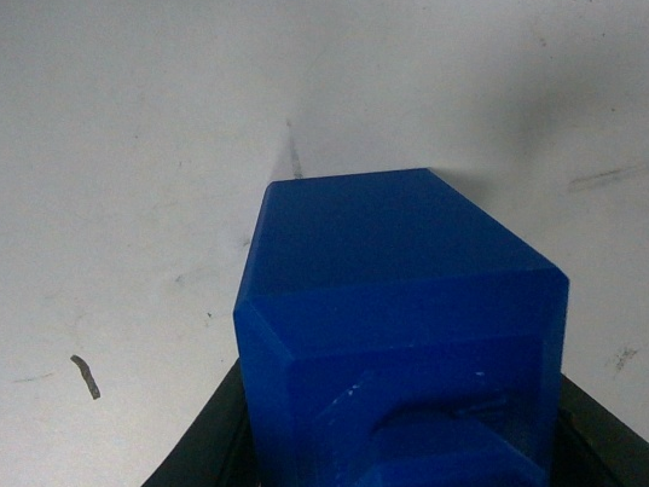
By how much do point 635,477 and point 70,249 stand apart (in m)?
0.130

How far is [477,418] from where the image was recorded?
66 mm

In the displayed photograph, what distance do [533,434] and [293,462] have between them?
0.035m

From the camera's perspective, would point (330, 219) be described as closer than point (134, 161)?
Yes

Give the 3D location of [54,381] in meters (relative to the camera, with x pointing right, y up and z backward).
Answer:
(-0.078, -0.040, -0.139)

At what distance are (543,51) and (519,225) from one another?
0.160 ft

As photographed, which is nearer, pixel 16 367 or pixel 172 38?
pixel 172 38

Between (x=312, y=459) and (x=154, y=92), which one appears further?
(x=154, y=92)

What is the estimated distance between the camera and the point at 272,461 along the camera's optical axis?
7.0 cm

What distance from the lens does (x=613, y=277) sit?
0.500 ft

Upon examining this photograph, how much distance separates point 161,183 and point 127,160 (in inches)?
0.40

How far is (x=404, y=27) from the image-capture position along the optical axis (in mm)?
121

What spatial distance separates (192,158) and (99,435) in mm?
90

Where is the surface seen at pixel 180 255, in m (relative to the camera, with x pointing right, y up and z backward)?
(-0.040, -0.003, -0.133)

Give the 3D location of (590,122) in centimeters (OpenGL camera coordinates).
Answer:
(7.6, 3.4, -13.5)

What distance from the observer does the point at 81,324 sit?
0.135m

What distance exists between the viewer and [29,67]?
4.46 inches

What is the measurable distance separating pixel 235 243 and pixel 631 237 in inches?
4.78

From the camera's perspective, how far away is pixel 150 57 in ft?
0.382

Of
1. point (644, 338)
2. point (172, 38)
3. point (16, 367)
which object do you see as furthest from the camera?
point (644, 338)

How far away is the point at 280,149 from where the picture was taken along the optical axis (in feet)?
0.417

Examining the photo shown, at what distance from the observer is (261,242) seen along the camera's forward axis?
0.085 m

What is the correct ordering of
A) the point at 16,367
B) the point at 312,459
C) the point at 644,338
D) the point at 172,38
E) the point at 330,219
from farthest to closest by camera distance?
the point at 644,338
the point at 16,367
the point at 172,38
the point at 330,219
the point at 312,459
